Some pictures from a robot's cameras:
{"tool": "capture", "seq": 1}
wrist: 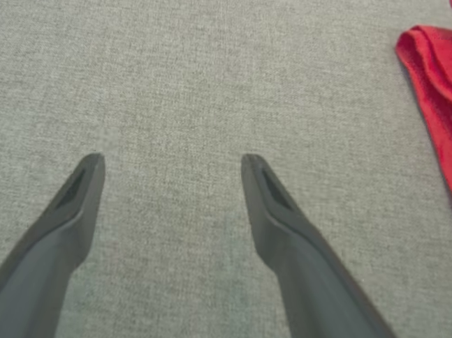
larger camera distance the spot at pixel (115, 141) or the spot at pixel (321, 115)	spot at pixel (321, 115)
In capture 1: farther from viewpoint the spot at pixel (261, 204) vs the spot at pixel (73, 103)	spot at pixel (73, 103)
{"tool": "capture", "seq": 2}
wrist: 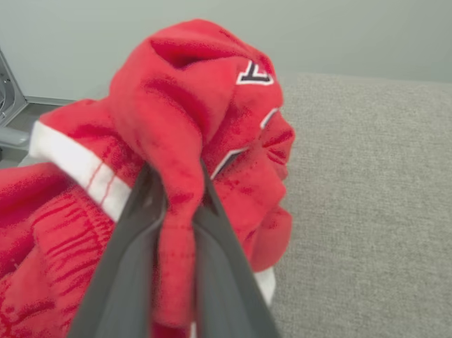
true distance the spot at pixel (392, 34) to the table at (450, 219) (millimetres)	453
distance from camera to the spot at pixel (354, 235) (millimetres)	188
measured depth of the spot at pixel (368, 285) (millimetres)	171
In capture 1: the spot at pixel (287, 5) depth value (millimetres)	205
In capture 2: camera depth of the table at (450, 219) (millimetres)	196
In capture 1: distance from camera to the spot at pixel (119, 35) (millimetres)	164
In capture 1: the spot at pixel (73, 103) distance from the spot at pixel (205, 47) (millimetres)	73
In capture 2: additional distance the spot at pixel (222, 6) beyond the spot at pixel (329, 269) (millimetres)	379
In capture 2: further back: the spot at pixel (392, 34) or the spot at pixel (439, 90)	spot at pixel (392, 34)
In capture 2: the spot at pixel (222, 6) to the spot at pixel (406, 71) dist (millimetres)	319
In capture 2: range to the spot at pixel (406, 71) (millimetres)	600
